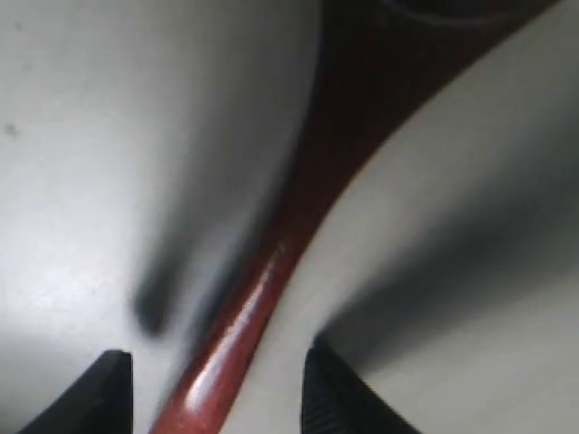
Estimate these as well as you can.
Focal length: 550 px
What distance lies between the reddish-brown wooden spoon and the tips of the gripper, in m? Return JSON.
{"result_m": 0.076}

